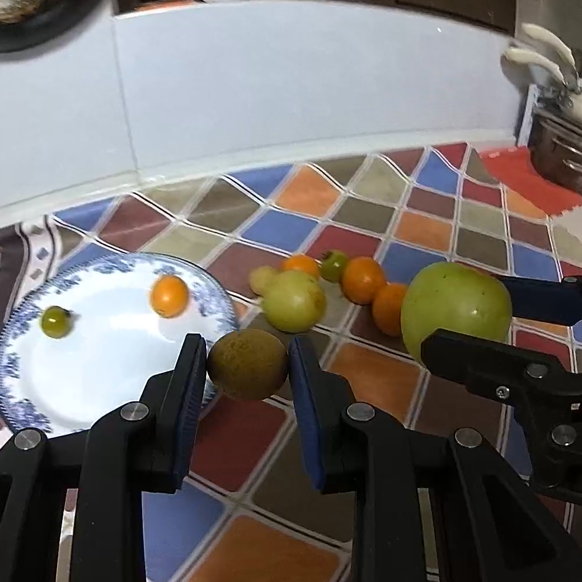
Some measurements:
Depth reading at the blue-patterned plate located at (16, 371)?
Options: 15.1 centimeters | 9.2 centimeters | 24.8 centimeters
24.8 centimeters

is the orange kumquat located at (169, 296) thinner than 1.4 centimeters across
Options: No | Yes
No

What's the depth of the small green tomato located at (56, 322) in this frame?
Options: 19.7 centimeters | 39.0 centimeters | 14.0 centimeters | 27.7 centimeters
27.7 centimeters

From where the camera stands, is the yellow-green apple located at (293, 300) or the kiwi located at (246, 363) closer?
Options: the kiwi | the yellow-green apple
the kiwi

